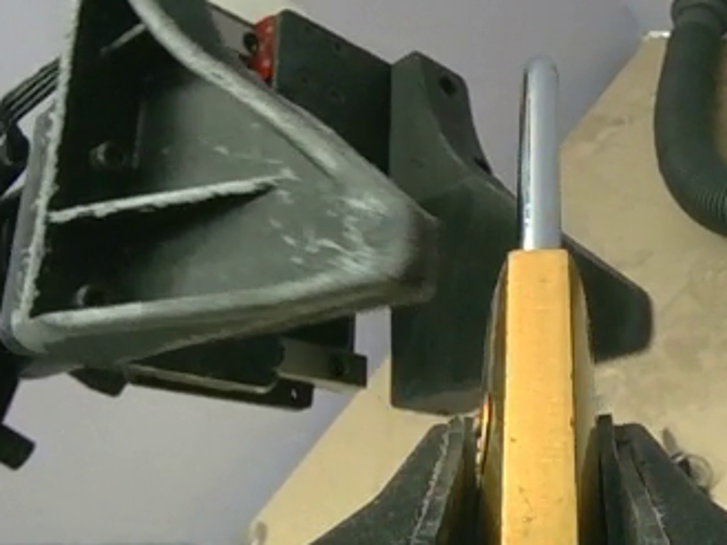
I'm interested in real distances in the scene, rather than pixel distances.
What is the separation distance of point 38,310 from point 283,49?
0.098 meters

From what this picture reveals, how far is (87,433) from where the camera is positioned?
79.5 centimetres

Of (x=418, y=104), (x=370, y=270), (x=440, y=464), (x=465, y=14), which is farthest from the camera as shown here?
(x=465, y=14)

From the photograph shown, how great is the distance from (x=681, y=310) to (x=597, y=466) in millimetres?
531

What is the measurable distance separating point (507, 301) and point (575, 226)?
66.3cm

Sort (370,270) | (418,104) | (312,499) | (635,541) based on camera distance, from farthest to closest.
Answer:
(312,499)
(418,104)
(370,270)
(635,541)

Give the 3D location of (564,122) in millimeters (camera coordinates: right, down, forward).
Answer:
(192, -144, 897)

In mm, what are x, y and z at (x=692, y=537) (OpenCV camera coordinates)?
(31, 25, 88)

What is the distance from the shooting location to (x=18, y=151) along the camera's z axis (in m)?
0.281

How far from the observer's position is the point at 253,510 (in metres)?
0.858

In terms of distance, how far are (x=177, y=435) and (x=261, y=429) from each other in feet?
0.221

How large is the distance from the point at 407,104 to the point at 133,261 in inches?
3.85

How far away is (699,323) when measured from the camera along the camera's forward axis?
1.950 feet

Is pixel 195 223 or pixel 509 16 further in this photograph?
pixel 509 16

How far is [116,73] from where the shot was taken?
8.22 inches

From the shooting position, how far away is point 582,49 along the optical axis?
0.887m

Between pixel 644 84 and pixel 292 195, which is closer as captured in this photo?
pixel 292 195

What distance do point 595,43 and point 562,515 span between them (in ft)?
2.791

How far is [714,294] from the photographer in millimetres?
598

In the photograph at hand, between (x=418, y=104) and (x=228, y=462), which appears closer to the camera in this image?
(x=418, y=104)

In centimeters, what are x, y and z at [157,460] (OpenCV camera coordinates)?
(-15.8, 14.8, 81.8)

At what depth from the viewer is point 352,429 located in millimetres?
810

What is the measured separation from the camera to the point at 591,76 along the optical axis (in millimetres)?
897
